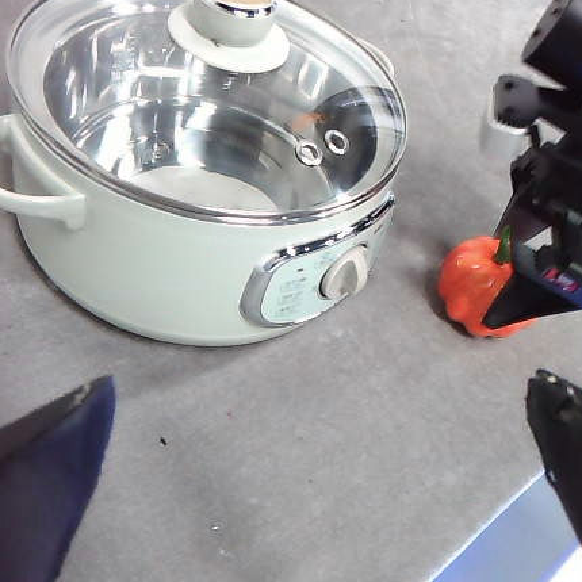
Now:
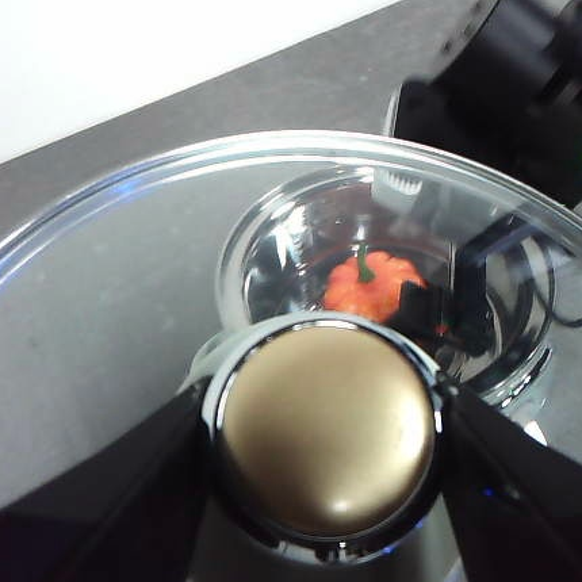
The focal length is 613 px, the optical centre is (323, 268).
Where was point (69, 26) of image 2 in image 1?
out of view
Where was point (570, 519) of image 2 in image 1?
on the gripper
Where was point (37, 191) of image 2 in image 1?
out of view
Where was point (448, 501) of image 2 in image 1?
on the gripper
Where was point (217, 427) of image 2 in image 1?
moved
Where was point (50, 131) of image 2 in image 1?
out of view
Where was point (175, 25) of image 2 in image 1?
out of view
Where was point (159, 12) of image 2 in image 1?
out of view
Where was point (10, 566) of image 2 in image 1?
on the gripper
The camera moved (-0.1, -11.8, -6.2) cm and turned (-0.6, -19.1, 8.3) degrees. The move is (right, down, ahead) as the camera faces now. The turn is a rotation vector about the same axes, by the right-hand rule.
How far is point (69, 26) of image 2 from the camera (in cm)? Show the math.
Same point in image 1: out of view, so can't triangulate
Depth ≈ 69.0 cm
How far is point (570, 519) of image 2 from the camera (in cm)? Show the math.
Same point in image 1: it moves with the camera, so can't triangulate
Depth ≈ 7.3 cm
